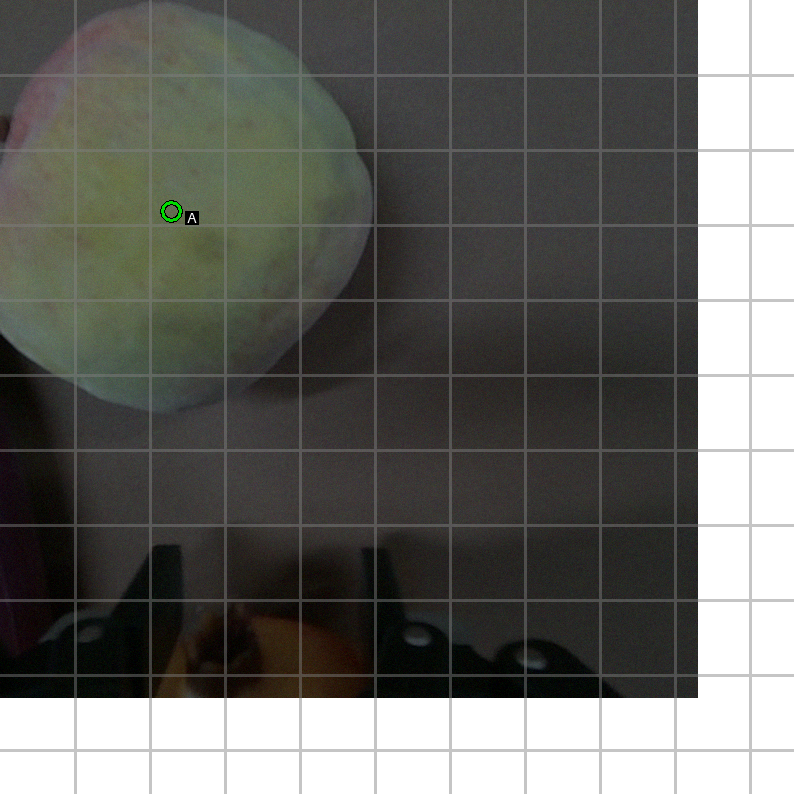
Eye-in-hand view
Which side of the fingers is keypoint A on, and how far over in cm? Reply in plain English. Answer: Maybe 1.2 cm left.
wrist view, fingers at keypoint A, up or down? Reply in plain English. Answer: The gripper should go up.
